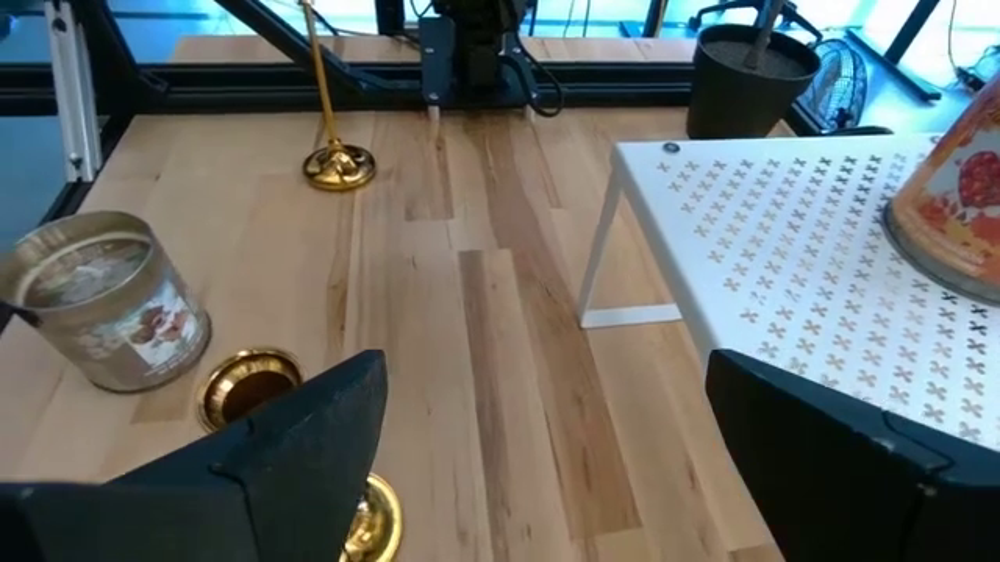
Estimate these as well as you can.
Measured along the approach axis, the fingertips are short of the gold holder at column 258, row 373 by 5.0 centimeters.
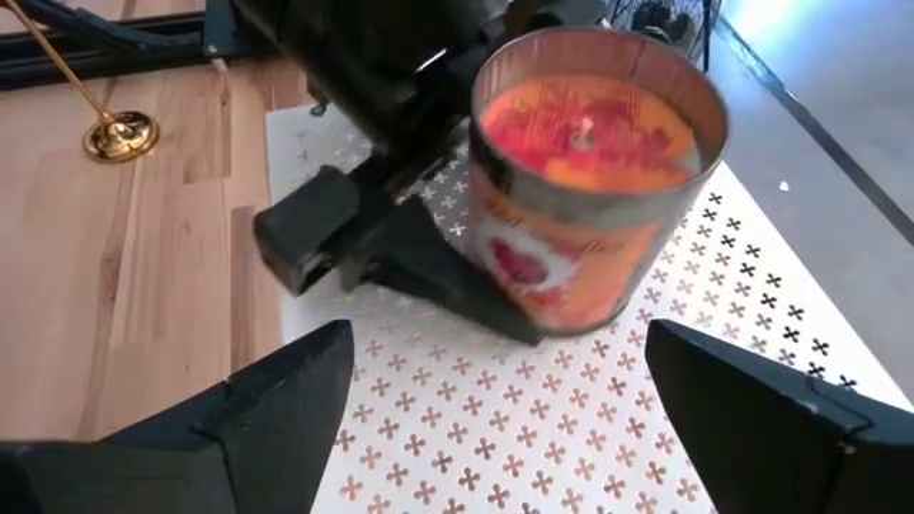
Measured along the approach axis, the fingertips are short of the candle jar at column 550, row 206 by 2.8 centimeters.
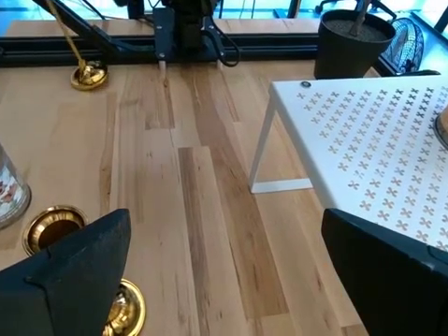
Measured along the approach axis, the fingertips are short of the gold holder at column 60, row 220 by 5.1 centimeters.
